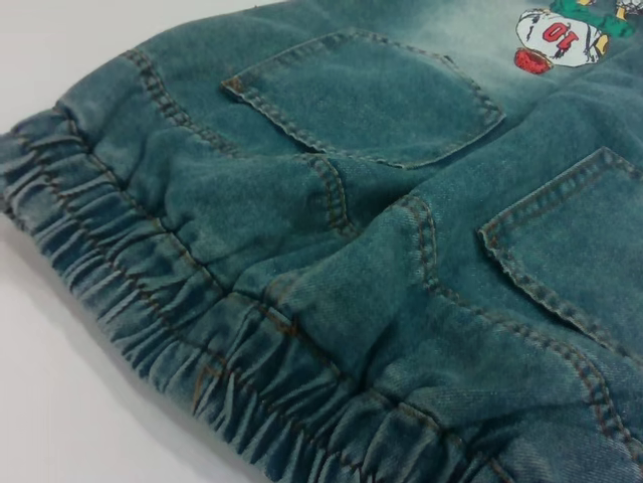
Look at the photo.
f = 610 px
the surface at 589,101 z-depth: 33.3 centimetres
the surface at 555,182 minus the surface at 591,377 depth: 6.8 centimetres
the surface at 274,116 z-depth: 30.4 centimetres
estimated depth of the surface at 326,18: 37.8 centimetres
measured depth of the surface at 184,130: 27.8 centimetres
the surface at 334,109 depth estimate: 31.8 centimetres
measured distance the surface at 274,116 to the surface at 555,182: 14.0 centimetres
